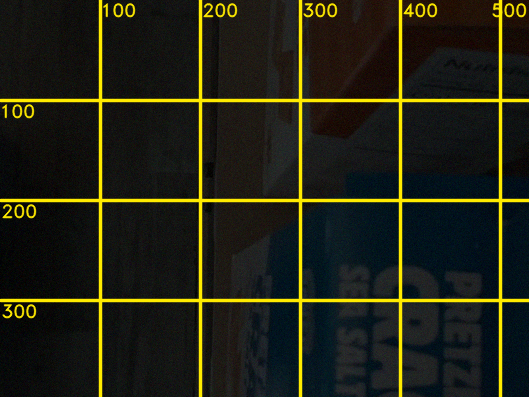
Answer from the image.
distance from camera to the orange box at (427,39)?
Roughly 12.1 cm.
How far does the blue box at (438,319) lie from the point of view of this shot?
Roughly 10.3 cm.
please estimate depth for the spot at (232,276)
Roughly 30.1 cm.
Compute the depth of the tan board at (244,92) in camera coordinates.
Roughly 32.9 cm.
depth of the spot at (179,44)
Roughly 107.8 cm.
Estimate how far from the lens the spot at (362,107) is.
Roughly 16.4 cm.
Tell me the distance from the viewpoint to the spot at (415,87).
Roughly 14.6 cm.
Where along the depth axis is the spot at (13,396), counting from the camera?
Roughly 96.7 cm.
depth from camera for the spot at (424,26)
Roughly 11.6 cm.
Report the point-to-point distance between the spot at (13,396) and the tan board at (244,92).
Roughly 80.9 cm.
